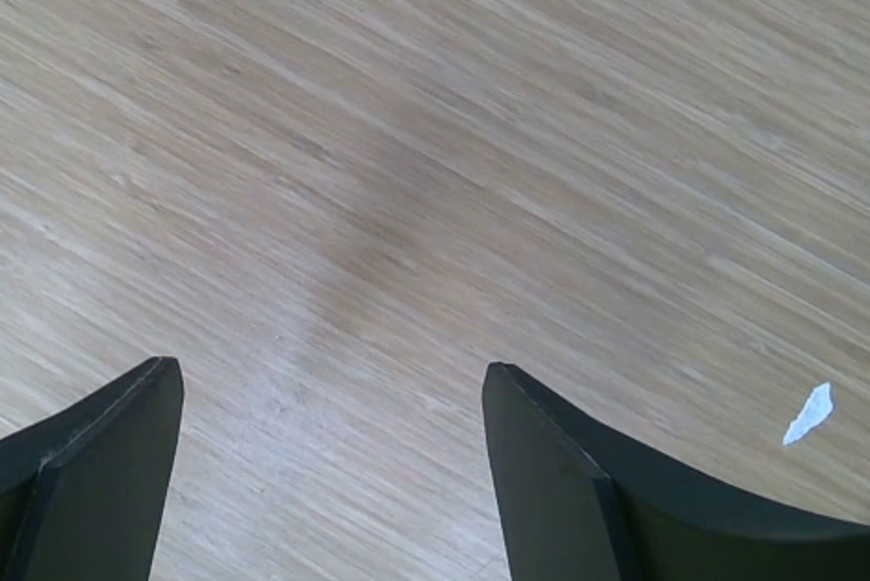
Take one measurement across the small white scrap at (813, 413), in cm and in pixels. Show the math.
True size ≈ 2.4 cm
Edges: (796, 440), (830, 389)
Size in pixels = √((830 − 796)² + (440 − 389)²) = 61 px
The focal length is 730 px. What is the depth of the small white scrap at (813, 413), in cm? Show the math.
Distance = focal length × true size ÷ size in pixels = 730 × 2.4 ÷ 61 = 28.7 cm
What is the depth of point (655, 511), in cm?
7.3
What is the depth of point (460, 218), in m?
0.297
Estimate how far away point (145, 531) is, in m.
0.127
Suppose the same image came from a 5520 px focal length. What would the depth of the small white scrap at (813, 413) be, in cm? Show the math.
Distance = focal length × true size ÷ size in pixels = 5520 × 2.4 ÷ 61 = 217.2 cm
